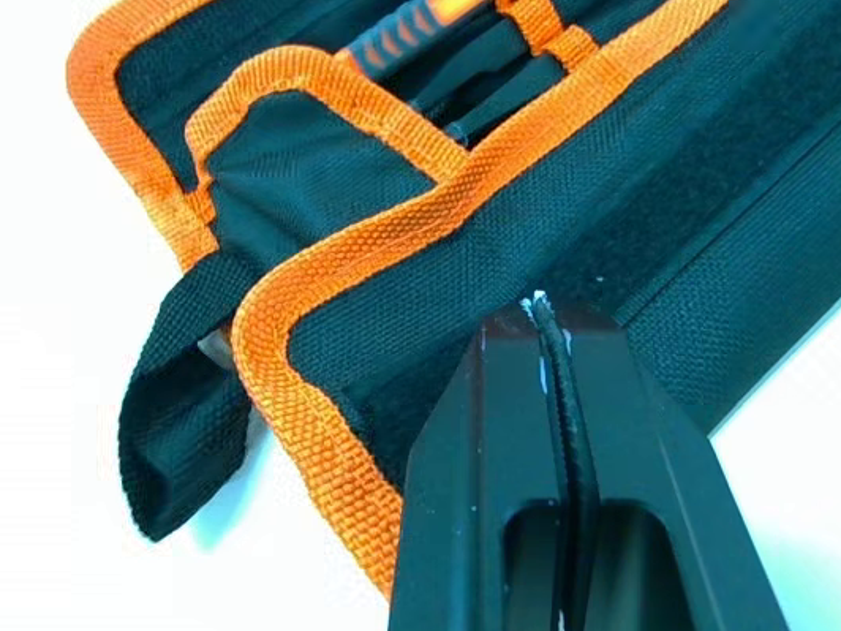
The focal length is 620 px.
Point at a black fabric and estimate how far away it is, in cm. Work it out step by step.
Location: (185, 408)
Edge pixels: (169, 534), (205, 258)
Apparent size = √((205 - 169)² + (534 - 258)²) = 278 px
Real size ≈ 4.9 cm
Depth = focal length × real size / apparent size = 620 × 4.9 / 278 = 10.9 cm
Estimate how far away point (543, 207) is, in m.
0.112
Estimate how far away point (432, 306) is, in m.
0.106
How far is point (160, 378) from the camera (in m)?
0.108
